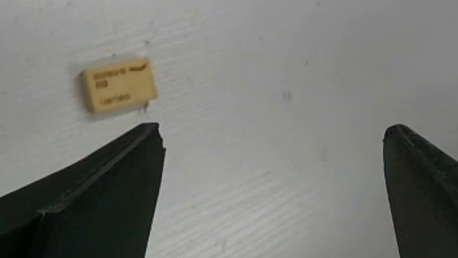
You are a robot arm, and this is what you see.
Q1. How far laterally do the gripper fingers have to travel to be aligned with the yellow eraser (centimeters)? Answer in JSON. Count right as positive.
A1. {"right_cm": -7.8}

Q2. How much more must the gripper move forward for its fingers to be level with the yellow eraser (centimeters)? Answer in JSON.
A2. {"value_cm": 7.6}

